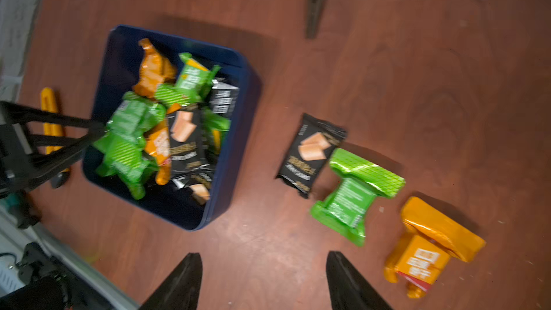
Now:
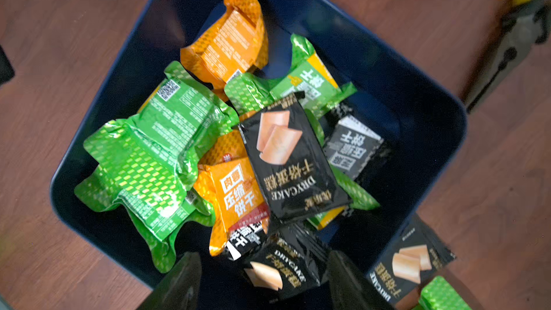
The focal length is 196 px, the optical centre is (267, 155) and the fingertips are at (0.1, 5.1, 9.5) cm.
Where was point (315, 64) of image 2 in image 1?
[192, 63]
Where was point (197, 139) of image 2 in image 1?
[142, 124]
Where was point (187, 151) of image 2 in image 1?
[137, 131]
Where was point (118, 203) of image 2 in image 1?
[113, 169]
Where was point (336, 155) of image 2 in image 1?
[215, 107]
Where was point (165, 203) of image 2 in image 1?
[134, 162]
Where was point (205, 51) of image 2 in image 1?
[141, 81]
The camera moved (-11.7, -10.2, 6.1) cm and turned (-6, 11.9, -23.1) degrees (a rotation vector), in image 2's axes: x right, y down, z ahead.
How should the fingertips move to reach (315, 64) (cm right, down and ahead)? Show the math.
Same point in image 1: (192, 63)
Lens distortion: small
Corrected for the turn = (192, 63) rotated by (6, -11.9, 23.1) degrees = (190, -8)
Shift in x = 190 - 315 = -125 px
Pixels from centre = 190 - 267 = -77 px
Depth = (focal length * move right - pixels from centre * move ahead) / shift = (196 * (-11.7) - (-77) * 6.1) / (-125) = (-2293.2 - (-469.7)) / (-125) = -1823.5 / (-125) = 14.6 cm
Right of the camera ≈ 3.6 cm
Down from the camera ≈ -6.3 cm
Offset = (right, down, depth) - fingertips = (3.6, -6.3, 14.6) - (0.1, 5.1, 9.5) = (3.5, -11.4, 5.1) cm
If I closed now, would that point be between the fingertips? no
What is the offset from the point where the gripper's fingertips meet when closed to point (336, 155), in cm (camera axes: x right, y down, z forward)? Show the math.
Same point in image 1: (215, 107)
Lens distortion: small
Corrected for the turn = (215, 107) rotated by (6, -11.9, 23.1) degrees = (197, 53)
Shift in x = 197 - 336 = -139 px
Pixels from centre = 197 - 267 = -70 px
Depth = (focal length * move right - pixels from centre * move ahead) / shift = (196 * (-11.7) - (-70) * 6.1) / (-139) = (-2293.2 - (-427)) / (-139) = -1866.2 / (-139) = 13.4 cm
Right of the camera = (x - centre x) * depth / focal length = (336 - 267) * 13.4 / 196 = 4.7 cm
Down from the camera = (y - centre y) * depth / focal length = (155 - 155) * 13.4 / 196 = 0.0 cm
Offset = (right, down, depth) - fingertips = (4.7, 0.0, 13.4) - (0.1, 5.1, 9.5) = (4.6, -5.1, 3.9) cm
If I closed now, would that point be between the fingertips? no
